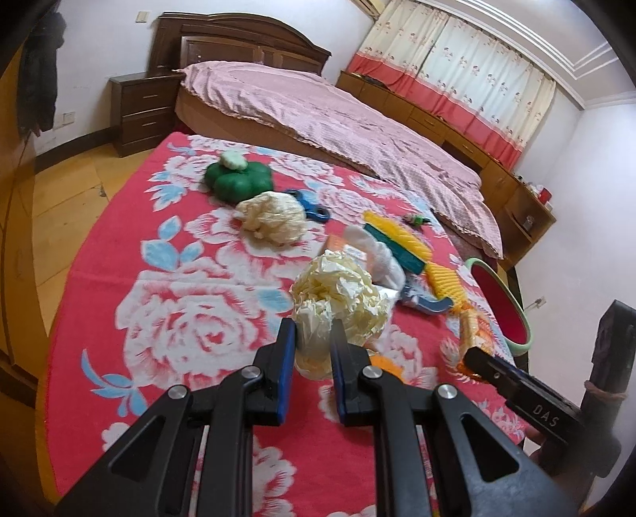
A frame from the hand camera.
<question>What's the distance to the surface at (x=145, y=143) from the camera position? Use a full sentence.</question>
<answer>From the viewpoint of this photo, the surface at (x=145, y=143) is 1.146 m away.</answer>
<question>camera to the surface at (x=480, y=181) distance pls
Use a full sentence.</question>
<answer>The surface at (x=480, y=181) has a depth from the camera of 1.713 m.</answer>
<question>How much distance separates the camera from the surface at (x=508, y=224)? Use a full sentence.</question>
<answer>The surface at (x=508, y=224) has a depth from the camera of 2.021 m.</answer>
<question>camera distance: the surface at (x=123, y=302) less than the surface at (x=148, y=133)? (yes/no)</question>
<answer>Yes.</answer>
<question>How far is the surface at (x=412, y=89) from me, looking through this camera? Use a full sentence.</question>
<answer>Measured from the camera, the surface at (x=412, y=89) is 2.465 m away.</answer>
<question>camera to the surface at (x=453, y=422) distance pls
Use a full sentence.</question>
<answer>Looking through the camera, the surface at (x=453, y=422) is about 0.048 m away.</answer>
